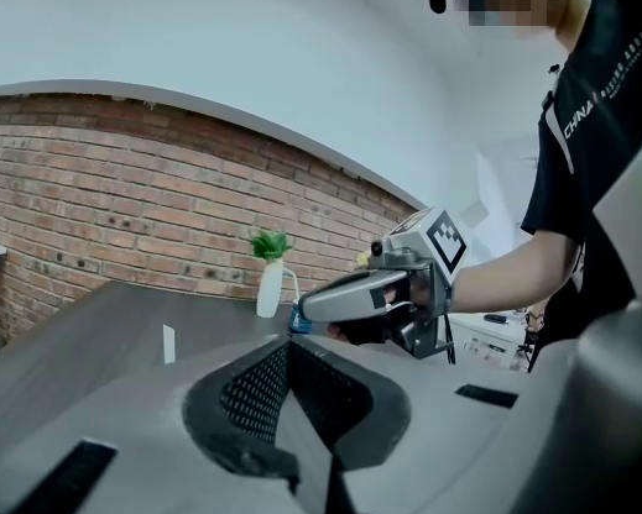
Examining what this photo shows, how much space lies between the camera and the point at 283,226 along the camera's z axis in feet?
2.558

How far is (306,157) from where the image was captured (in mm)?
796

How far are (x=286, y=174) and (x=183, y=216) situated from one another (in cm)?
45.6

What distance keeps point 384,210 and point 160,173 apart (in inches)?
45.19

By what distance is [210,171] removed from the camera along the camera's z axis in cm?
58.7

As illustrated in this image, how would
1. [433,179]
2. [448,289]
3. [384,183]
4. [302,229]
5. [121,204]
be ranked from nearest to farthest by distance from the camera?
[448,289]
[121,204]
[302,229]
[384,183]
[433,179]

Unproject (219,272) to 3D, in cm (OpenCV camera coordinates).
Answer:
(-38.9, 6.4, 65.5)

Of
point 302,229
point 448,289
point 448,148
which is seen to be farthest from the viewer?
point 448,148

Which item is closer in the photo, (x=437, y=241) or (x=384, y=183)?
(x=437, y=241)

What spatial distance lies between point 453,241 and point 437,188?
131.1 cm

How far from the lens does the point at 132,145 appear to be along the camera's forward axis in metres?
0.405

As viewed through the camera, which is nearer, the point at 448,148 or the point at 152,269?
the point at 152,269

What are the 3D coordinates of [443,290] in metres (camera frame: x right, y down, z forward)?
(0.120, 0.034, 0.170)

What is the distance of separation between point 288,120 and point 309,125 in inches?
3.55

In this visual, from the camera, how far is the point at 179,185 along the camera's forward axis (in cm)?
53.4

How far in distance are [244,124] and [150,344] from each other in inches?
29.95

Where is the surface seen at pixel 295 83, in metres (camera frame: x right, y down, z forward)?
(-0.080, -0.704, 0.578)

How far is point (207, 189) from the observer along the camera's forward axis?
0.590 meters

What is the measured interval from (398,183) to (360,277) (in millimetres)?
920

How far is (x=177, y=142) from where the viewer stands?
0.499m

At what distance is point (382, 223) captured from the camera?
3.662ft

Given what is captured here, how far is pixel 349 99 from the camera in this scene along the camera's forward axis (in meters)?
0.722
